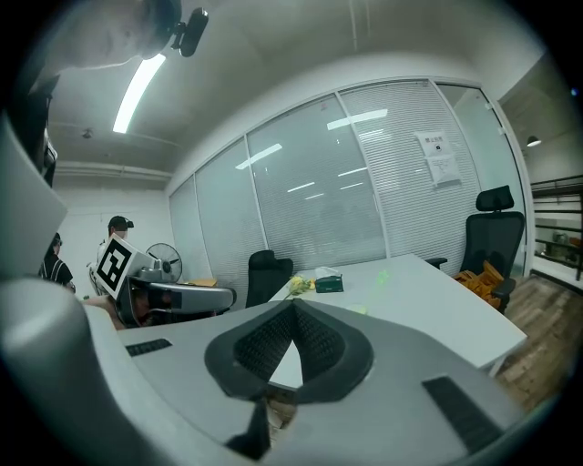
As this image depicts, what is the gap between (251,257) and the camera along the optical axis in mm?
1252

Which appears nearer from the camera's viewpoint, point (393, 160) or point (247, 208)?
point (393, 160)

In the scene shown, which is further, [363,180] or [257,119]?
[257,119]

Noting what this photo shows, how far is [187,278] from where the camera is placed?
2144mm

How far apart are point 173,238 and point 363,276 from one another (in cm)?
312.6

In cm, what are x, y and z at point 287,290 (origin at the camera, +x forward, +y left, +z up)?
(85.8, 3.3, -38.8)

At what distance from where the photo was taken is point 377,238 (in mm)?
1023

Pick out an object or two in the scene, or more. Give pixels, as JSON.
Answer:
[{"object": "table", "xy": [427, 291]}]

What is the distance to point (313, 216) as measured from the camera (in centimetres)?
121.1

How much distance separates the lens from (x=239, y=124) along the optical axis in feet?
4.765

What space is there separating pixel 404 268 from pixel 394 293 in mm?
317

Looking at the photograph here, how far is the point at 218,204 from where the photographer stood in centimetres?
164.1

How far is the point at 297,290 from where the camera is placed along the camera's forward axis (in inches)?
31.05

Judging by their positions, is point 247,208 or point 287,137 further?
point 247,208

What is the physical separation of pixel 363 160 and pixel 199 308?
131.9 cm

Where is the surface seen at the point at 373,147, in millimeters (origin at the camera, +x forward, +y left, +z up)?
(959, -686, 706)

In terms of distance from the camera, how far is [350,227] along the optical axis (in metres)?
1.102

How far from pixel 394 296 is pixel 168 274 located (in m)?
2.896
